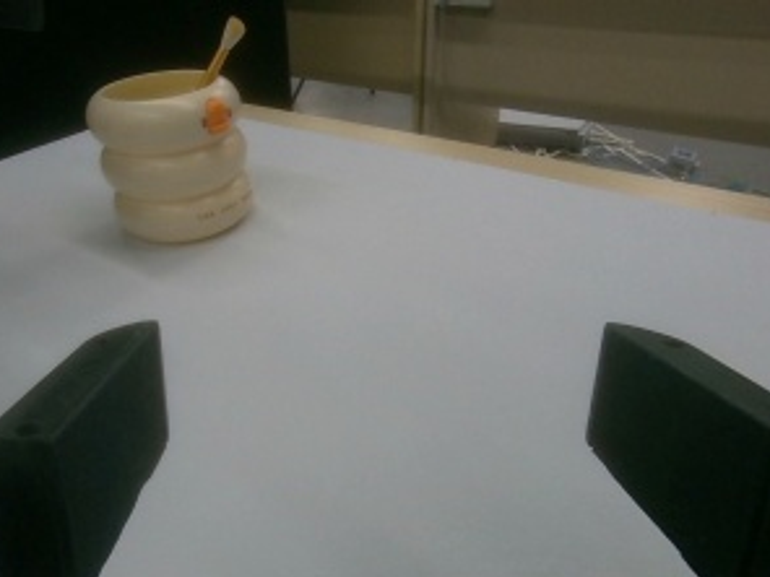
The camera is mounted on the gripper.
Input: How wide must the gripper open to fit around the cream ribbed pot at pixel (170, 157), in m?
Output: 0.096 meters
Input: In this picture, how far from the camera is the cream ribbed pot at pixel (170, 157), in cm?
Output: 36.4 centimeters
